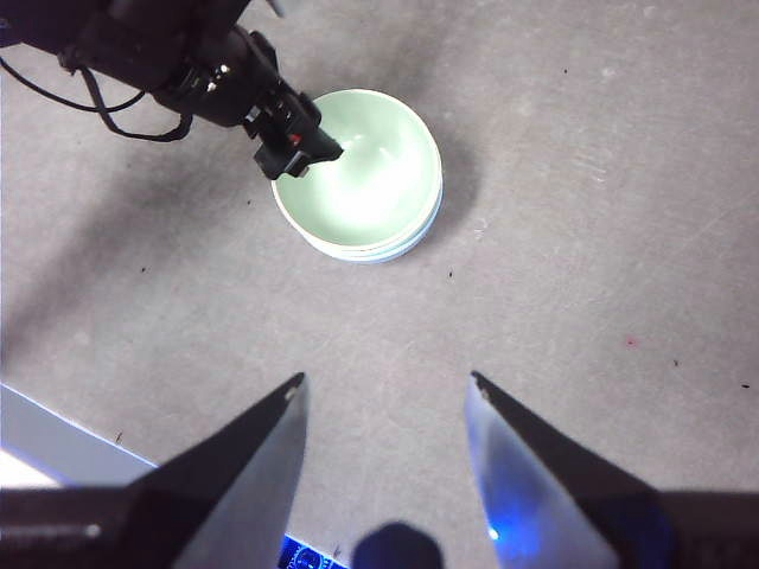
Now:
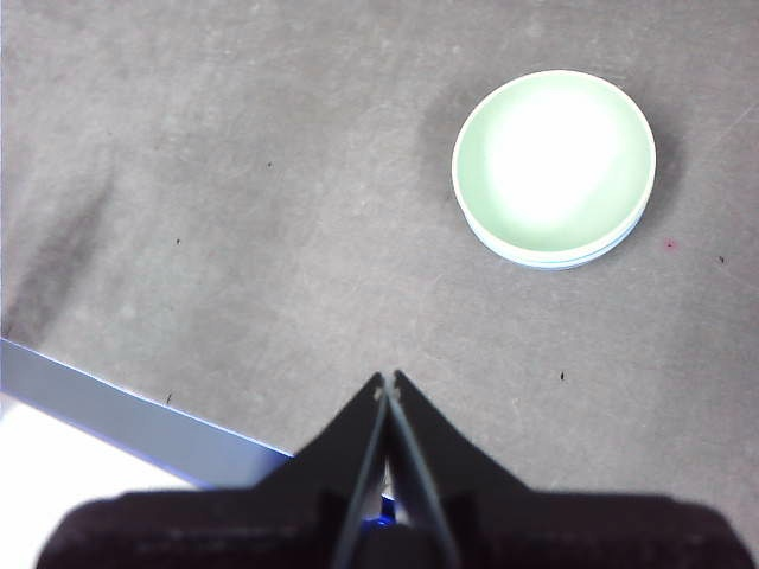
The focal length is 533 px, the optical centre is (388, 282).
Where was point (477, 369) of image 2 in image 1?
[438, 442]
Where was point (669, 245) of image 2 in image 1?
[629, 342]
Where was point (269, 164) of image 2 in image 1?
[249, 202]
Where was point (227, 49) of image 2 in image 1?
hidden
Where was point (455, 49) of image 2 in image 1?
[448, 114]
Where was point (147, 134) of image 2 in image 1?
[120, 149]
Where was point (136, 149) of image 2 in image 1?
[107, 164]
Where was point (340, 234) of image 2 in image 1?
[316, 286]
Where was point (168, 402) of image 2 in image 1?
[118, 441]
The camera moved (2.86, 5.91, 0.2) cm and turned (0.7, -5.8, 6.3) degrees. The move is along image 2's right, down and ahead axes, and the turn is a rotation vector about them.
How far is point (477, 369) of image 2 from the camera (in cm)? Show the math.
Match in image 1: (438, 442)
Lens distortion: small
Without the rotation = (438, 442) rotated by (-0.7, 5.8, -6.3) degrees = (511, 442)
Parallax in y = 442 - 369 = 73 px
Pixels from centre = 442 - 282 = 160 px
Depth = (focal length * move down - pixels from centre * move ahead) / parallax = (533 * 5.91 - 160 * 0.2) / 73 = (3150.03 - 32) / 73 = 3118.03 / 73 = 42.7 cm
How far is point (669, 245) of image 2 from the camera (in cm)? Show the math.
Match in image 1: (629, 342)
Lens distortion: small
Without the rotation = (629, 342) rotated by (-0.7, 5.8, -6.3) degrees = (704, 321)
Parallax in y = 321 - 245 = 76 px
Pixels from centre = 321 - 282 = 39 px
Depth = (focal length * move down - pixels from centre * move ahead) / parallax = (533 * 5.91 - 39 * 0.2) / 76 = (3150.03 - 7.8) / 76 = 3142.23 / 76 = 41.3 cm
